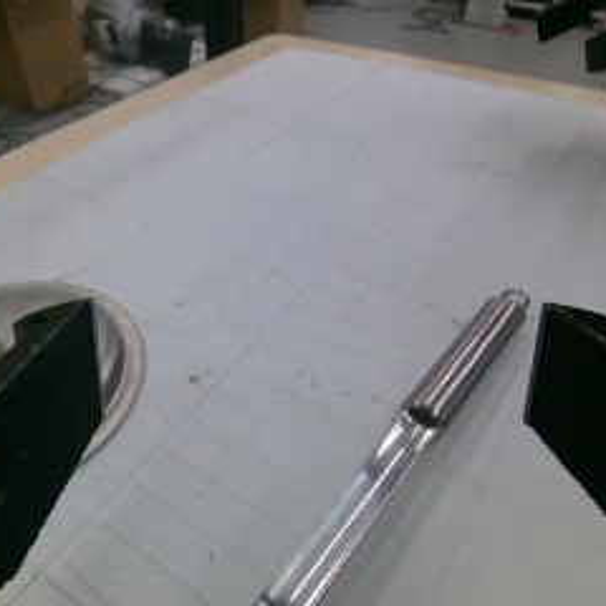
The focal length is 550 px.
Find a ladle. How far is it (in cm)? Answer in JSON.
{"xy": [407, 427], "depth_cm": 24.8}
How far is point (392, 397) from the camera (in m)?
0.261
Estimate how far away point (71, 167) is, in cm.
44.5
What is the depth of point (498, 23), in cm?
300.4
